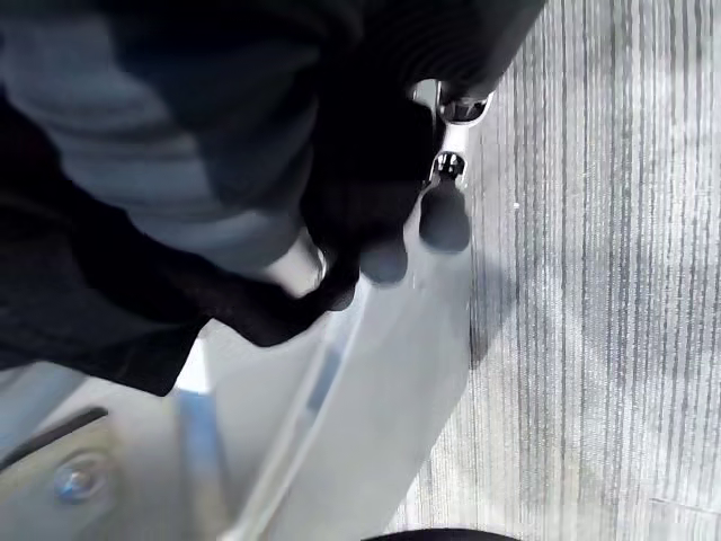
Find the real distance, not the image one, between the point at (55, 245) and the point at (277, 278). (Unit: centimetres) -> 4.3
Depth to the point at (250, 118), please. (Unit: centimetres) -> 5.0
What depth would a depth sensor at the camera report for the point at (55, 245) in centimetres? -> 6.6
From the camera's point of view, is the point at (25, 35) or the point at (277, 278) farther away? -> point at (277, 278)
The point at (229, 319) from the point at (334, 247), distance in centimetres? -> 3.4
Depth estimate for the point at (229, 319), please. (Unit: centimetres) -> 9.2
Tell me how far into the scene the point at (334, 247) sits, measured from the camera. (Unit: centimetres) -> 10.0
